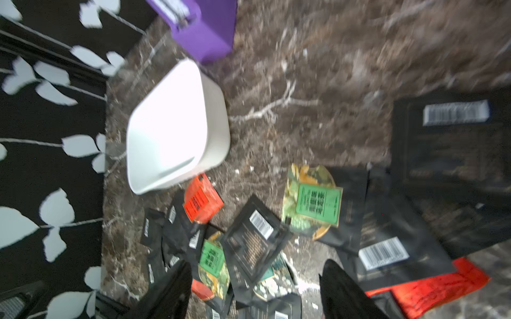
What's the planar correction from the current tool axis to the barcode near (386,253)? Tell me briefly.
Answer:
You'd move 4.8in to the right and 2.1in down.
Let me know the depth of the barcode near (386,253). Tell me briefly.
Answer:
6.5in, roughly.
